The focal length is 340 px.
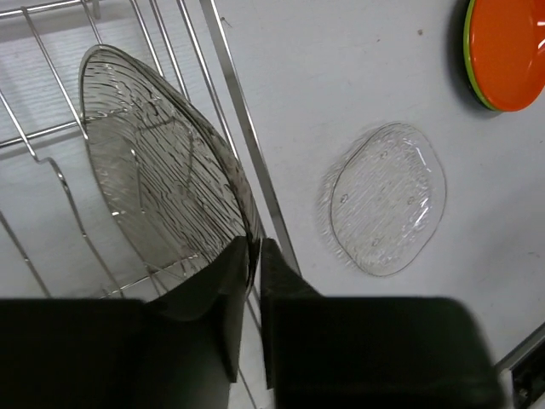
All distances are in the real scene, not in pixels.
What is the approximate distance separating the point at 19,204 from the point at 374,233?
0.306 metres

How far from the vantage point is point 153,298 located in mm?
80

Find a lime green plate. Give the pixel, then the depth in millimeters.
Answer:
[467, 49], 330 millimeters

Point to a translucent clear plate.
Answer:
[162, 170]

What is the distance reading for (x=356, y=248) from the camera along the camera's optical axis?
34.2 cm

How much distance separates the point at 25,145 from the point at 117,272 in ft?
0.340

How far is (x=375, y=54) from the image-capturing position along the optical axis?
1.032 feet

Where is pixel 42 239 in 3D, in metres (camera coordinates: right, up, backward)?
(-0.150, -0.021, -0.221)

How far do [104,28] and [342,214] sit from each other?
0.246 m

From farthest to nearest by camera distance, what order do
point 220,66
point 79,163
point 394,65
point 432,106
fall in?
point 432,106
point 394,65
point 220,66
point 79,163

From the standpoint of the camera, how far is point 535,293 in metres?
0.514

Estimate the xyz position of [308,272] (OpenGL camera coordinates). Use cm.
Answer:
(1.3, -1.9, -10.0)

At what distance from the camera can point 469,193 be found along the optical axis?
407 millimetres

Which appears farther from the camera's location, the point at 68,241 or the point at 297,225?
the point at 297,225

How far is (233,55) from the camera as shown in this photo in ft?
0.846

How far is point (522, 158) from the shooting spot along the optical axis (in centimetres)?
44.2

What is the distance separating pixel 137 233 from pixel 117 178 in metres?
0.041

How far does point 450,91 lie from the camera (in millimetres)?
364

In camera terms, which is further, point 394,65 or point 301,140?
point 394,65
